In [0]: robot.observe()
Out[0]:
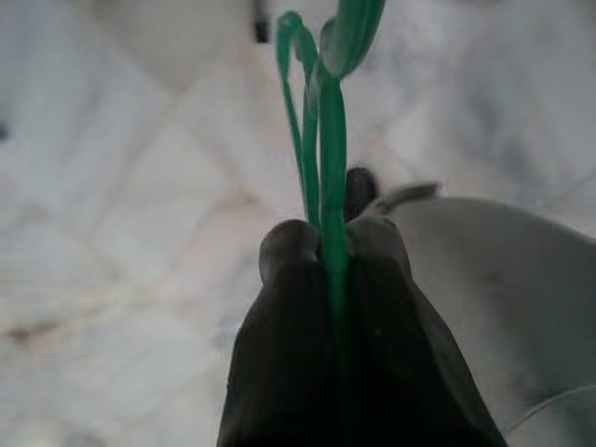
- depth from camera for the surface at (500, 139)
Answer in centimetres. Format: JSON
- {"result_cm": 58.4}
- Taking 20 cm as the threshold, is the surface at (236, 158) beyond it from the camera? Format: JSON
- {"result": true}
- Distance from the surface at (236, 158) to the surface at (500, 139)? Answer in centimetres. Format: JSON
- {"result_cm": 41.7}
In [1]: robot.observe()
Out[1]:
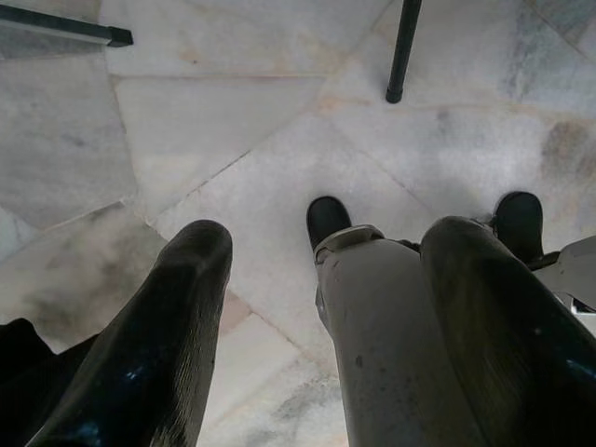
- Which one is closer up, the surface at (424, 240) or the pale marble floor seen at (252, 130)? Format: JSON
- {"result": "surface at (424, 240)"}
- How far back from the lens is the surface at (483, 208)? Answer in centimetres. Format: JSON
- {"result_cm": 58.5}
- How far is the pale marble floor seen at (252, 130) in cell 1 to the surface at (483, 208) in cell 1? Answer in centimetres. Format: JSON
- {"result_cm": 38.2}
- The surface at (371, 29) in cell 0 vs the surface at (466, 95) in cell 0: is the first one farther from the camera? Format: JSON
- {"result": false}
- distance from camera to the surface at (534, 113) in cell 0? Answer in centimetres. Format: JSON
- {"result_cm": 57.7}
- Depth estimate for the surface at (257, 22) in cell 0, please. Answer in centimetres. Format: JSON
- {"result_cm": 53.9}
